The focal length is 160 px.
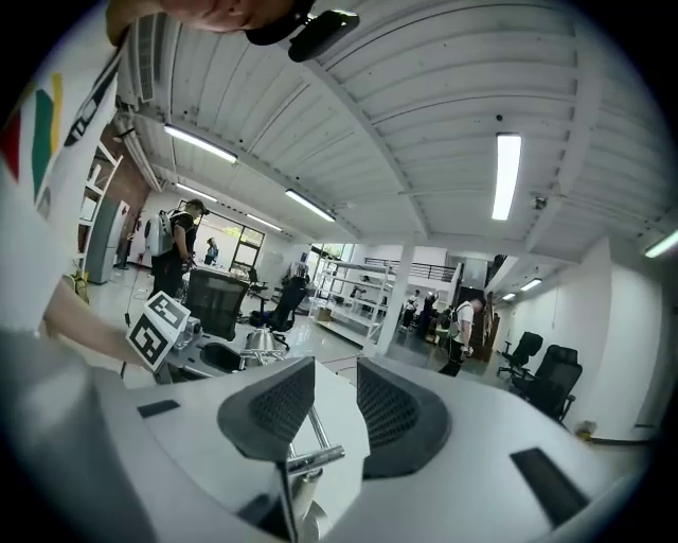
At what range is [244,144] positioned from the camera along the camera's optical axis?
1910mm

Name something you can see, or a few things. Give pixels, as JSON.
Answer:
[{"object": "thin rod", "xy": [316, 426]}]

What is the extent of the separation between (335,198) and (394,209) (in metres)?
1.199

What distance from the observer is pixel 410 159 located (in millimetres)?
1639

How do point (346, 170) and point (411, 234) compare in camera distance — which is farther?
point (411, 234)

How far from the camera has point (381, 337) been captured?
3379 mm

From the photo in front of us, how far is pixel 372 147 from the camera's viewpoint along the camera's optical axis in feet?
4.801

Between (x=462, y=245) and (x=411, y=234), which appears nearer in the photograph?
(x=462, y=245)

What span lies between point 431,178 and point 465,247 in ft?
5.762

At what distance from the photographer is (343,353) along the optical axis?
2871mm

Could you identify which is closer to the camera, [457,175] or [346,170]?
[457,175]

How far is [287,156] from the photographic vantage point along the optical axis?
6.944 ft

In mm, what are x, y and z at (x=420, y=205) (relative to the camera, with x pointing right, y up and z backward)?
(1444, 1249, -2458)

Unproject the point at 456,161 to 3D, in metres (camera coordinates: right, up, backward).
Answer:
(1.401, 1.358, -1.379)

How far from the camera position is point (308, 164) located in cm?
224.4

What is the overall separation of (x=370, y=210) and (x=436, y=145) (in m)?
1.882

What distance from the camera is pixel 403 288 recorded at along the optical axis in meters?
3.333

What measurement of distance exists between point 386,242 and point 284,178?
2.651m
